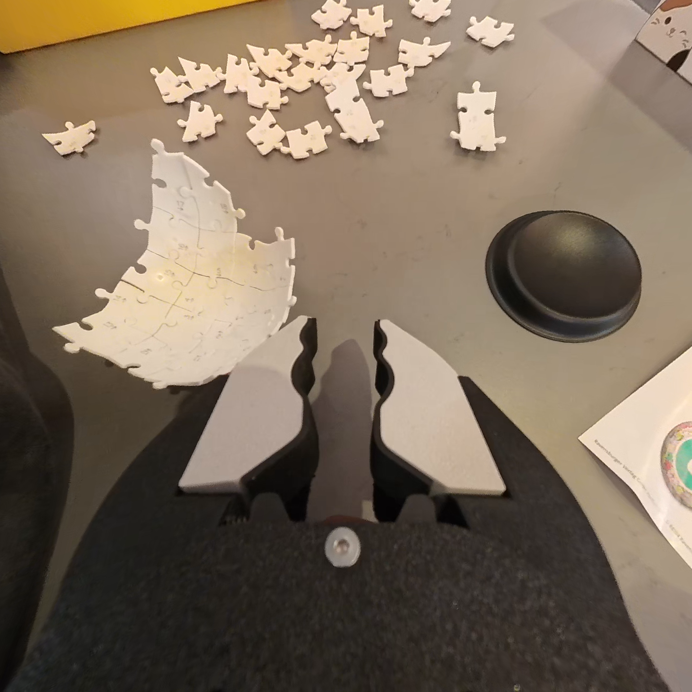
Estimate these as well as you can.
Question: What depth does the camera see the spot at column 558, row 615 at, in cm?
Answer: 4.2 cm

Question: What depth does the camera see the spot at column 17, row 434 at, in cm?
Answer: 17.4 cm

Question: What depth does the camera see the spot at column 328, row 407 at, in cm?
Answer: 17.0 cm

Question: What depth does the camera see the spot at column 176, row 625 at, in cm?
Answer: 4.1 cm

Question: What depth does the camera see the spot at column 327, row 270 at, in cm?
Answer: 19.4 cm

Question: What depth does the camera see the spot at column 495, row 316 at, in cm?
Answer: 18.0 cm

